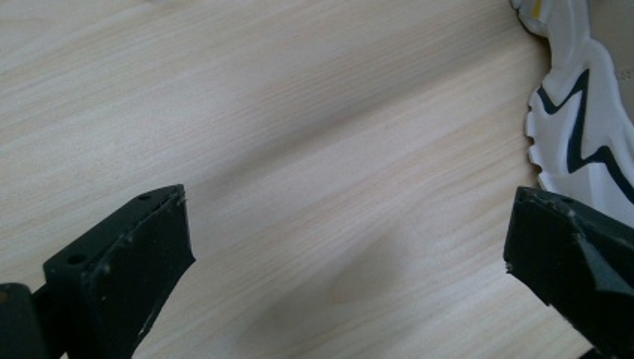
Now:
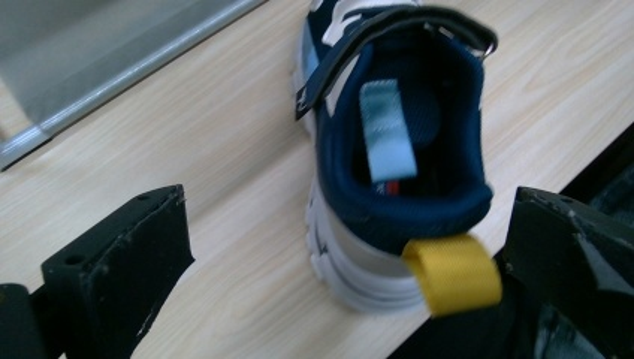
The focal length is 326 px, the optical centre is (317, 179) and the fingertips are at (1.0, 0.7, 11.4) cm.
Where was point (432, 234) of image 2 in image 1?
out of view
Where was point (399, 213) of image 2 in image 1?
out of view
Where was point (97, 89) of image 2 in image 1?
out of view
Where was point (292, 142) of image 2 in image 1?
[498, 42]
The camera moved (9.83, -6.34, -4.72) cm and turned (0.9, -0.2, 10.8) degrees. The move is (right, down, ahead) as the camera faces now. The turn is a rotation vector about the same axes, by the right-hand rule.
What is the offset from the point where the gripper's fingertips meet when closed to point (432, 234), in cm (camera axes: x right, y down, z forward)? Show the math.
Match in image 1: out of view, so can't triangulate
Depth by eye ≈ 12.0 cm
Right of the camera = (x - centre x) · depth / focal length = (432 - 317) · 12.0 / 326 = 4.2 cm
Down from the camera = (y - centre y) · depth / focal length = (234 - 179) · 12.0 / 326 = 2.0 cm
Offset = (right, down, depth) - fingertips = (4.2, 2.0, 12.0) - (1.0, 0.7, 11.4) = (3.2, 1.3, 0.6) cm
If I closed now, would that point be between the fingertips? maybe
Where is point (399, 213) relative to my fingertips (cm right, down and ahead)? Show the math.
Match in image 1: out of view, so can't triangulate
Depth by eye ≈ 12.1 cm
Right of the camera = (x - centre x) · depth / focal length = (399 - 317) · 12.1 / 326 = 3.0 cm
Down from the camera = (y - centre y) · depth / focal length = (213 - 179) · 12.1 / 326 = 1.3 cm
Offset = (right, down, depth) - fingertips = (3.0, 1.3, 12.1) - (1.0, 0.7, 11.4) = (2.0, 0.6, 0.7) cm
If I closed now, would that point be between the fingertips? maybe
